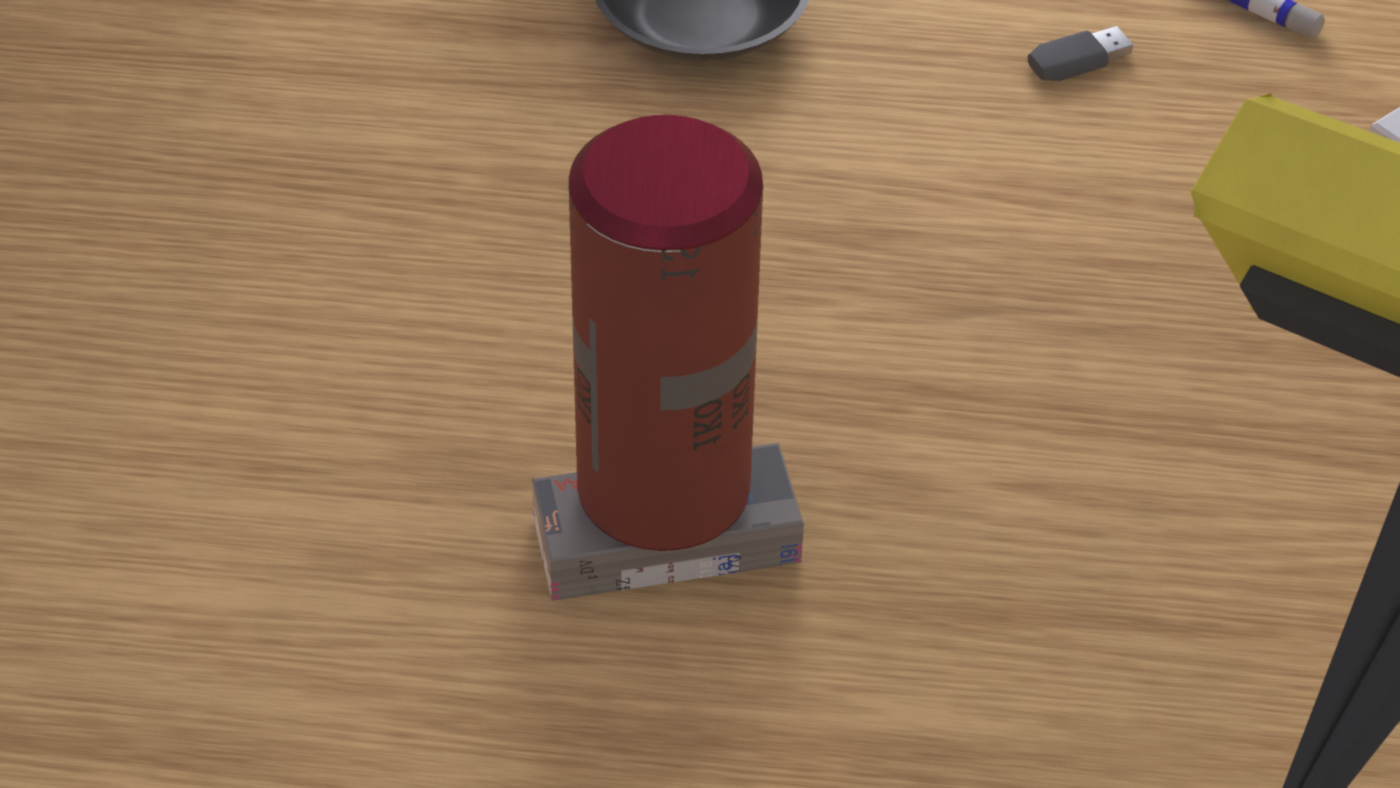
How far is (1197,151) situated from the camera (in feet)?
3.200

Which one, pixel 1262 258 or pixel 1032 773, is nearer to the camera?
pixel 1262 258

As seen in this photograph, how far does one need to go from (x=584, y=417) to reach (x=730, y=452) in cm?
4.4

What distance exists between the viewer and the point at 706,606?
2.725 ft

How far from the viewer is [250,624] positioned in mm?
823

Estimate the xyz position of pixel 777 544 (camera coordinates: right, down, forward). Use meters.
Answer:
(0.024, 0.046, 0.833)

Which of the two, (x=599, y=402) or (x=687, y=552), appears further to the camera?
(x=687, y=552)

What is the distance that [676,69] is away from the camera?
3.288 ft

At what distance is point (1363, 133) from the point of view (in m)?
0.562

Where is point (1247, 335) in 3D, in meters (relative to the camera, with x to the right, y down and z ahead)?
(0.184, -0.020, 0.913)

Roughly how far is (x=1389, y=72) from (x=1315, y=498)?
217 mm

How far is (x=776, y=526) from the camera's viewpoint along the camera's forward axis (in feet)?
2.713

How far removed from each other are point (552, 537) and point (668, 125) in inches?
5.63

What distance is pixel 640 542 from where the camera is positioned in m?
0.812

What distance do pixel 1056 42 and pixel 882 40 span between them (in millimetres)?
65

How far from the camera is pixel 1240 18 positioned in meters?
1.027

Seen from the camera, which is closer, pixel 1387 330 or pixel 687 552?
pixel 1387 330

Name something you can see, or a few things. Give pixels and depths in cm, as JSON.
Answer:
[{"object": "can", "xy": [664, 328], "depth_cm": 74.4}]
